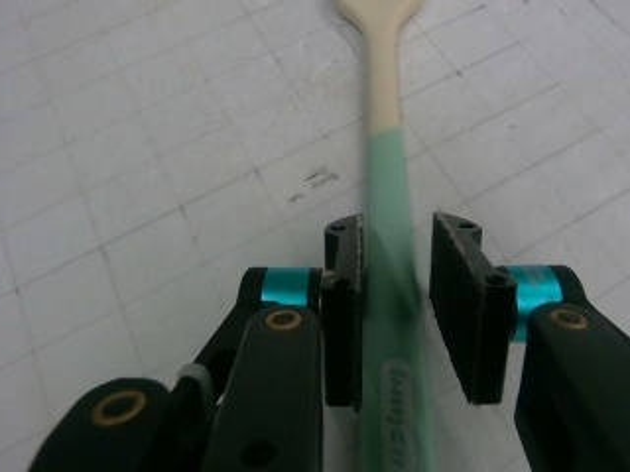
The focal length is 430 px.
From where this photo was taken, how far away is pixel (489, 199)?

About 0.12 m

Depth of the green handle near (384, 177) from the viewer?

About 0.11 m

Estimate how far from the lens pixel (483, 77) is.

About 0.13 m

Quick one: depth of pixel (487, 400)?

About 0.07 m

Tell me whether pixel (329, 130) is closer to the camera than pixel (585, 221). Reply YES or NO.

NO

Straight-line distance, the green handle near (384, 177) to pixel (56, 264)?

About 0.09 m

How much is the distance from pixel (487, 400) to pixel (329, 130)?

About 0.09 m

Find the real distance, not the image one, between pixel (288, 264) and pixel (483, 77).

About 0.08 m

